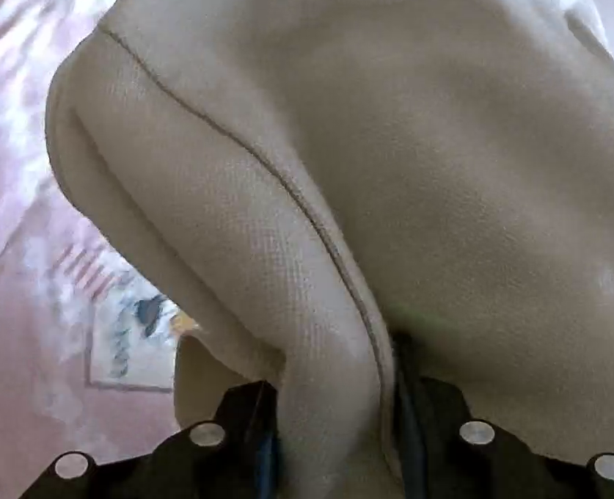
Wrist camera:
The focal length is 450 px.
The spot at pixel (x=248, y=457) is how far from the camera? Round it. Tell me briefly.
Roughly 7 centimetres from the viewpoint.
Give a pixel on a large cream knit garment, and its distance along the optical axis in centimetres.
(x=406, y=130), 11 centimetres
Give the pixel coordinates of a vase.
The camera can't see the vase from here.
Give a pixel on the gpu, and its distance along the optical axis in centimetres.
This photo doesn't show any gpu.
